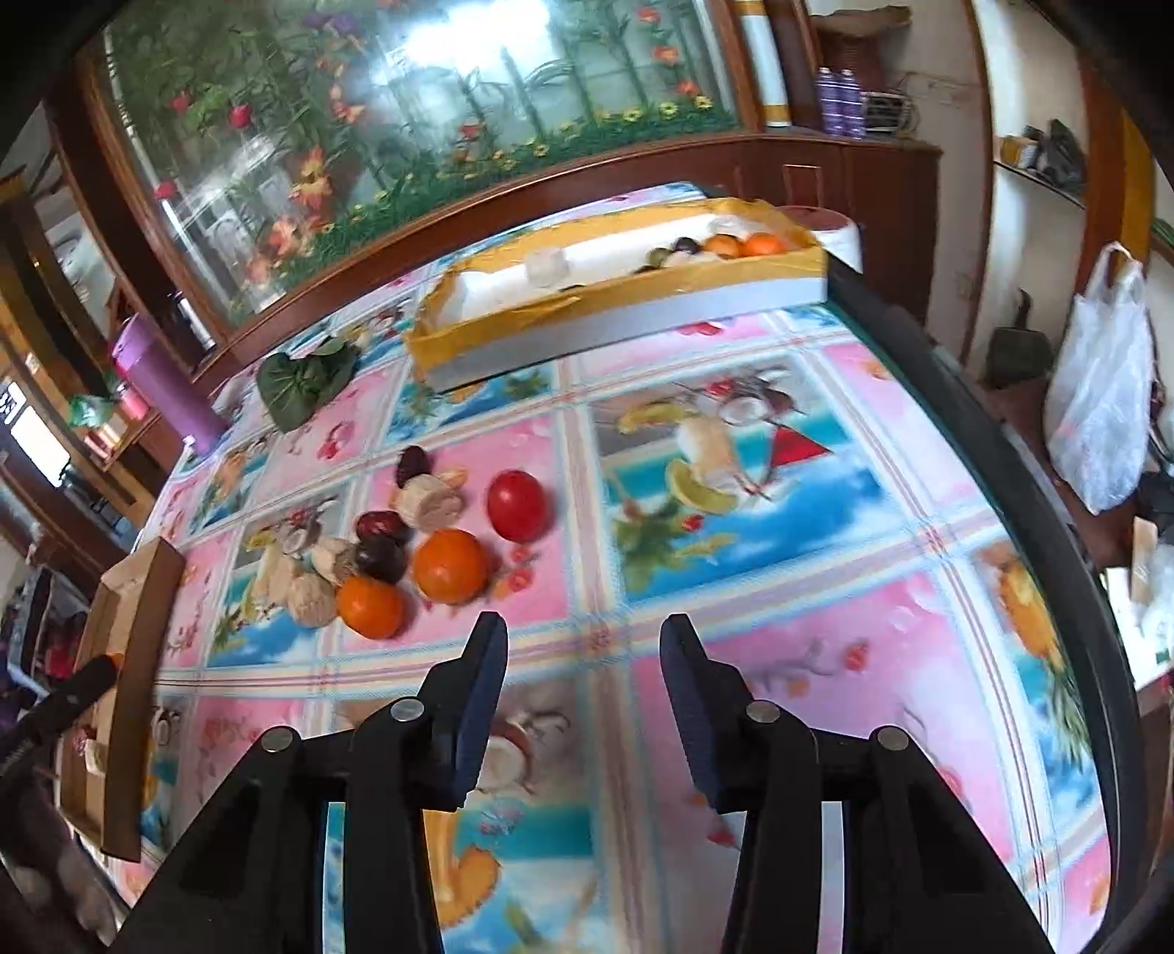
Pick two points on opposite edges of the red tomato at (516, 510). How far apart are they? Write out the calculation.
Physical size ≈ 3.0 cm
Edges: (499, 536), (538, 479)
Size in the image = sqrt((538 - 499)^2 + (536 - 479)^2) = 69 px
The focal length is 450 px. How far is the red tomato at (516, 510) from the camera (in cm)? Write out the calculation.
Depth = focal length * physical size / size in the image = 450 * 3.0 / 69 = 19.6 cm
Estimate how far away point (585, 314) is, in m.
0.263
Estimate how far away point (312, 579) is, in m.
0.204
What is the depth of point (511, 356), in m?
0.285
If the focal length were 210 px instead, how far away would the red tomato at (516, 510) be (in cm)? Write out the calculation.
Depth = focal length * physical size / size in the image = 210 * 3.0 / 69 = 9.1 cm
